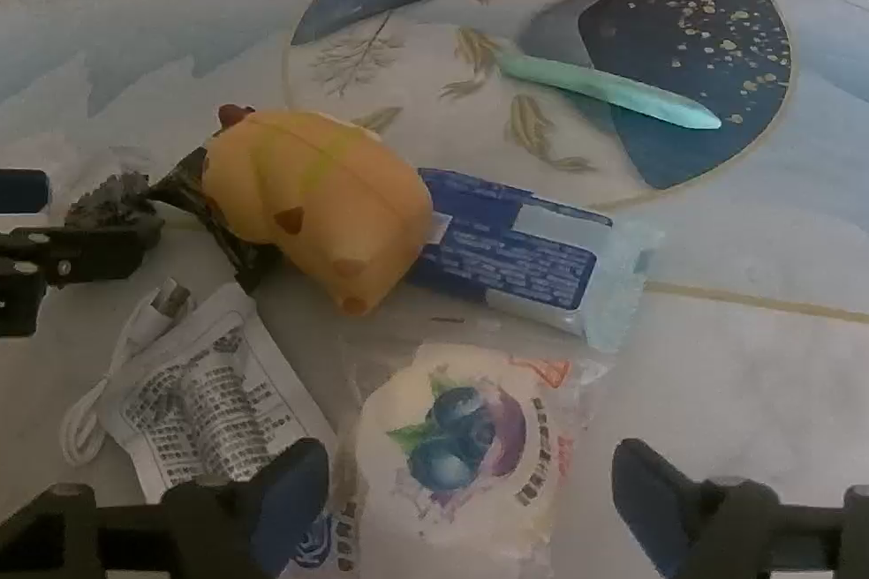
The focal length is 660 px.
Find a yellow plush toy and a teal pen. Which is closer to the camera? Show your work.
Yellow plush toy: at (313, 186), depth ≈ 17.2 cm
Teal pen: at (618, 91), depth ≈ 24.7 cm
Comparison: 17.2 < 24.7
Answer: yellow plush toy
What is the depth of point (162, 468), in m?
0.188
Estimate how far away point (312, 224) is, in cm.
17.3
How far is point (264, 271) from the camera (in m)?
0.221
